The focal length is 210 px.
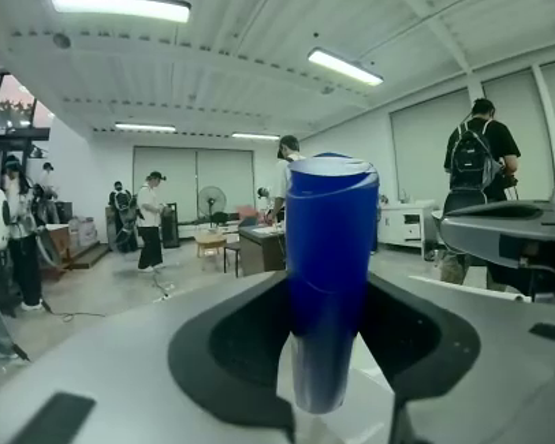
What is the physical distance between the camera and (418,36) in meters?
1.445

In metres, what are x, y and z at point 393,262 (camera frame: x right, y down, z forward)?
(1.716, 0.697, 2.892)

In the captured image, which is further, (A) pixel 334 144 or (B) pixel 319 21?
(A) pixel 334 144

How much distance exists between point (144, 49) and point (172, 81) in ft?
3.178

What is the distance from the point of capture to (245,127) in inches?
173.32

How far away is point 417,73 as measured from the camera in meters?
2.235

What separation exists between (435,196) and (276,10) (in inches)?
140.69

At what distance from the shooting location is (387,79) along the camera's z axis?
8.424 feet

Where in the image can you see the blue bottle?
(327, 280)

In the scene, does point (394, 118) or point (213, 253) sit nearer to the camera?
point (394, 118)

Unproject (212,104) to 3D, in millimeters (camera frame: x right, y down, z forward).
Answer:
(-1351, -2197, 3601)

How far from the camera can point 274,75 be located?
243.6 centimetres

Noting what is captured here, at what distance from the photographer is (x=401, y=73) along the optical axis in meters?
2.324

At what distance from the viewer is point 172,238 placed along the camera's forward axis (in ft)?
17.289

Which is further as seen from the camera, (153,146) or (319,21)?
(153,146)

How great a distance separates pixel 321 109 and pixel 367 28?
2.477m

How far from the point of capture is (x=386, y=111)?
323.1 centimetres

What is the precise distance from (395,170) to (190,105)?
421.1cm
